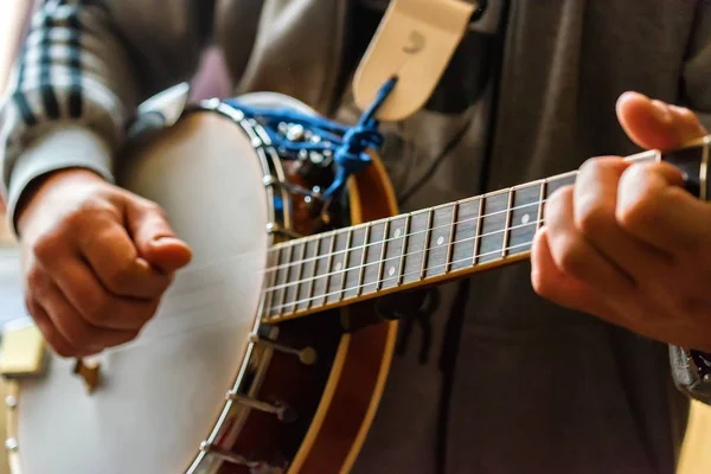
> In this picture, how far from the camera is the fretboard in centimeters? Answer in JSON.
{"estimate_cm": 94.2}
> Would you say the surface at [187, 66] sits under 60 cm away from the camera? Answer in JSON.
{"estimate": false}
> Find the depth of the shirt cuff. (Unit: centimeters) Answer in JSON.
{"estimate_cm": 117.2}
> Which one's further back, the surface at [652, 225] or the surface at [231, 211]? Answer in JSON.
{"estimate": "surface at [231, 211]"}
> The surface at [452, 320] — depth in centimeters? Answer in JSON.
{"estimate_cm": 110.6}
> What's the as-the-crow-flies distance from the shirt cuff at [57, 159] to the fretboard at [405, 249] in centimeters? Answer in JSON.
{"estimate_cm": 43.5}
